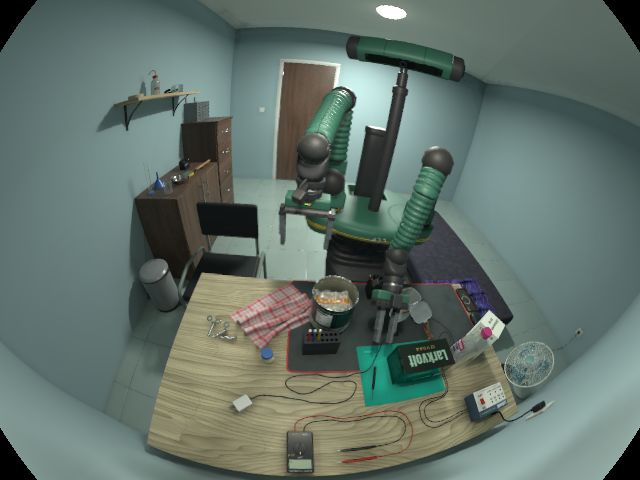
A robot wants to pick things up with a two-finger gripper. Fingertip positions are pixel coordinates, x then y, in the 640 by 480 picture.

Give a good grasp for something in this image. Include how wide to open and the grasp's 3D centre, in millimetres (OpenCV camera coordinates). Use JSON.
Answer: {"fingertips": [[282, 451], [316, 452]], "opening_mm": 89, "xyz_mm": [-53, 552, 394]}

